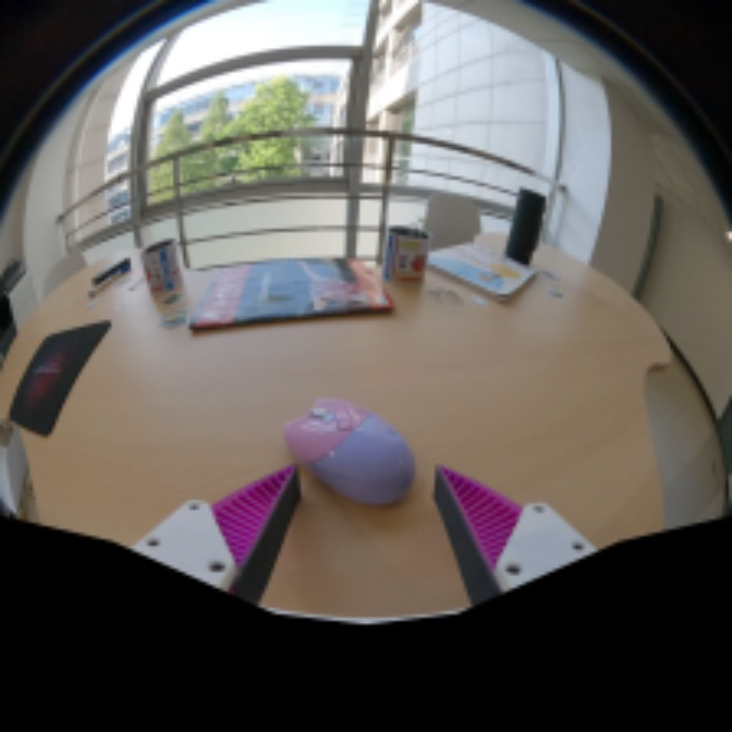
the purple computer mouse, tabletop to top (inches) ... 1.5
